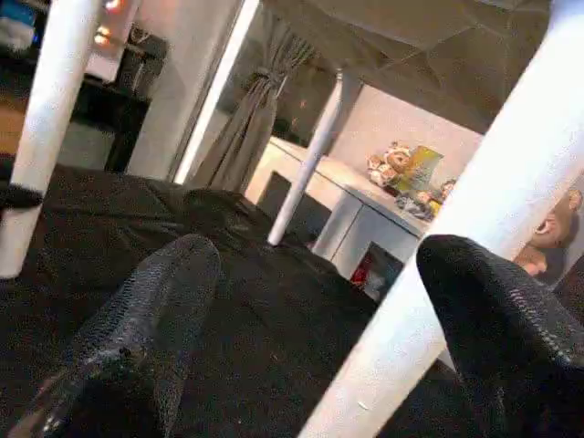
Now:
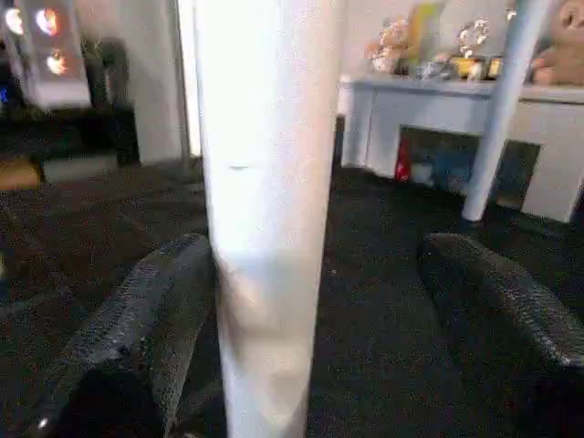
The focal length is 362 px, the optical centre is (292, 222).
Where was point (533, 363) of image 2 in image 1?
on the gripper
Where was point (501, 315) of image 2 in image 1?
on the gripper
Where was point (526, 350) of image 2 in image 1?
on the gripper
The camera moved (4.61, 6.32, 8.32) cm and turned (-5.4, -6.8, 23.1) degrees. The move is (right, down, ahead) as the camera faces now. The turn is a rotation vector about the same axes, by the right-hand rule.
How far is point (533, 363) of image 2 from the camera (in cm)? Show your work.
In image 1: it moves with the camera, so can't triangulate
Depth by eye ≈ 6.8 cm
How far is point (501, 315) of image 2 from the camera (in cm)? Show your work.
In image 1: it moves with the camera, so can't triangulate
Depth by eye ≈ 7.8 cm
